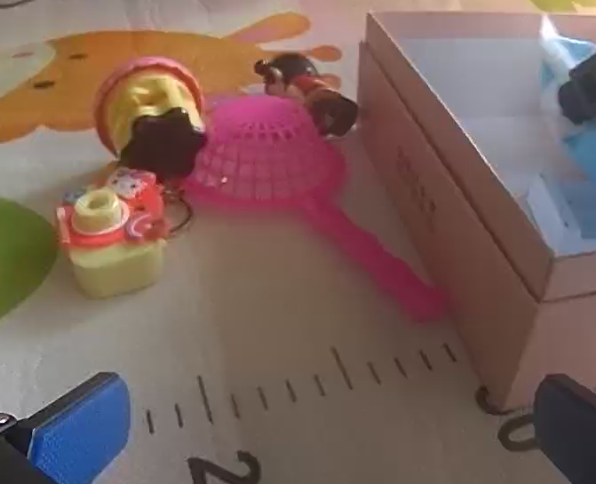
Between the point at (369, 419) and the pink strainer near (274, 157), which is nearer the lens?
Looks like the point at (369, 419).
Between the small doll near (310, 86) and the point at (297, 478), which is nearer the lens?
Looks like the point at (297, 478).
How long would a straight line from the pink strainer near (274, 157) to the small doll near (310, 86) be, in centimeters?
6.5 cm or so.
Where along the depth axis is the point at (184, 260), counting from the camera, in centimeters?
It's about 27.7 cm away.
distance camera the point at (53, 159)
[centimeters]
The depth is 33.2 cm.
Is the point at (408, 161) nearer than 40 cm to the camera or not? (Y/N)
Y
